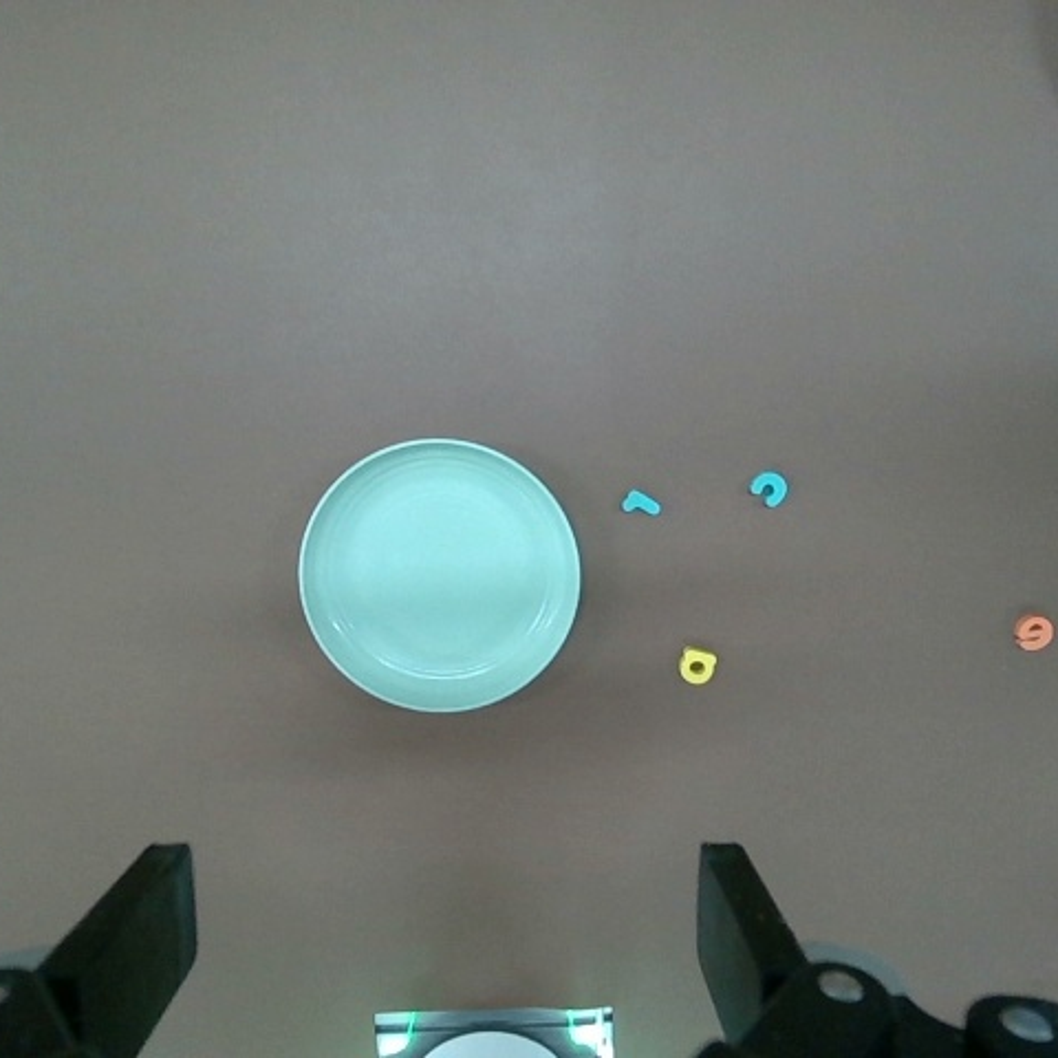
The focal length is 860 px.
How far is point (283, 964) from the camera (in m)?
0.689
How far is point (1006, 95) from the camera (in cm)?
56.9
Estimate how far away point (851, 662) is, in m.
0.643
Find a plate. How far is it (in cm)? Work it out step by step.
Pixel: (439, 556)
Edges: (300, 575), (578, 575)
Apparent size = 578 - 300 = 278 px
Real size ≈ 19.7 cm
Distance = focal length · real size / apparent size = 860 · 19.7 / 278 = 60.9 cm
